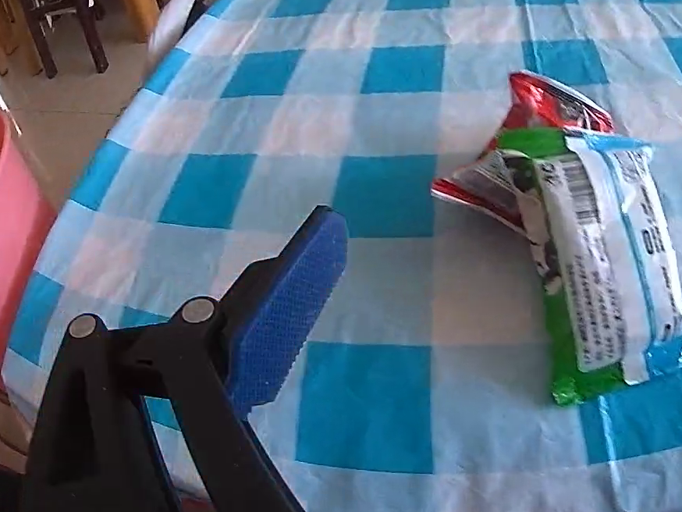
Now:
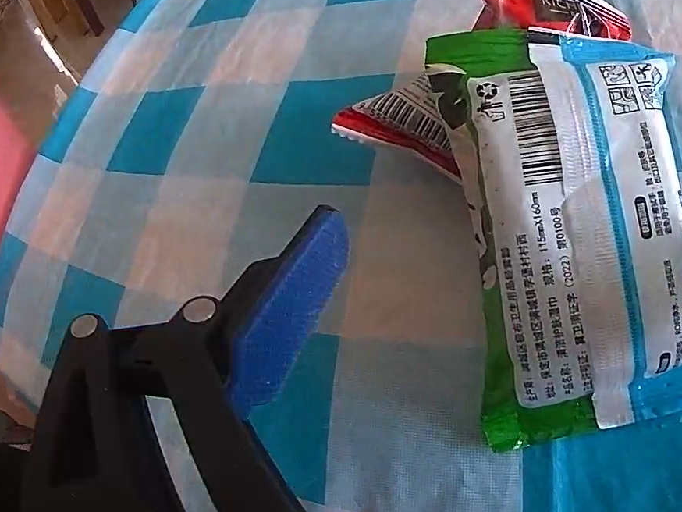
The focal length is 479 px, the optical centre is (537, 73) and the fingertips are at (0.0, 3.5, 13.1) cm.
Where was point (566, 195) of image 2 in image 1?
[602, 230]
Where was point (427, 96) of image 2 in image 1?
[501, 172]
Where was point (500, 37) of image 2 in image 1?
[544, 133]
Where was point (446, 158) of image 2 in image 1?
[510, 213]
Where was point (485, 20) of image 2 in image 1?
[514, 118]
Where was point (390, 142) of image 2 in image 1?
[473, 204]
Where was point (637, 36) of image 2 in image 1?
[618, 129]
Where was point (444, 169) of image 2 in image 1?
[507, 221]
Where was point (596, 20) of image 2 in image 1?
[592, 118]
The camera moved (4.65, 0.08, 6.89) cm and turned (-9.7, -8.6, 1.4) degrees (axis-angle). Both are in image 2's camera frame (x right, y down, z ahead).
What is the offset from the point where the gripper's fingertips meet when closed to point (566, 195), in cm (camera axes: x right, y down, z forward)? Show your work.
Match in image 1: (602, 230)
Lens distortion: small
Without the rotation = (602, 230) rotated by (9.7, 8.6, -1.4) degrees = (676, 145)
Shift in x = 676 - 566 = 110 px
Pixels from centre = 676 - 537 = 139 px
Depth = (focal length × move right - pixels from centre × move ahead) / shift = (479 × 4.65 - 139 × 6.89) / 110 = (2227.35 - 957.71) / 110 = 1269.64 / 110 = 11.5 cm
Right of the camera = (x - centre x) × depth / focal length = (566 - 537) × 11.5 / 479 = 0.7 cm
Down from the camera = (y - centre y) × depth / focal length = (195 - 73) × 11.5 / 479 = 2.9 cm
From the fingertips = (right, down, depth) - fingertips = (0.7, 2.9, 11.5) - (0.0, 3.5, 13.1) = (0.7, -0.6, -1.6) cm
Between the fingers? yes
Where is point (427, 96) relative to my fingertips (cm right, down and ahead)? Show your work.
Match in image 1: (501, 172)
Lens distortion: small
Without the rotation = (501, 172) rotated by (9.7, 8.6, -1.4) degrees = (575, 89)
Shift in x = 575 - 427 = 148 px
Pixels from centre = 575 - 537 = 38 px
Depth = (focal length × move right - pixels from centre × move ahead) / shift = (479 × 4.65 - 38 × 6.89) / 148 = (2227.35 - 261.82) / 148 = 1965.53 / 148 = 13.3 cm
Right of the camera = (x - centre x) × depth / focal length = (427 - 537) × 13.3 / 479 = -3.1 cm
Down from the camera = (y - centre y) × depth / focal length = (96 - 73) × 13.3 / 479 = 0.6 cm
From the fingertips = (right, down, depth) - fingertips = (-3.1, 0.6, 13.3) - (0.0, 3.5, 13.1) = (-3.1, -2.9, 0.2) cm
Between the fingers? no
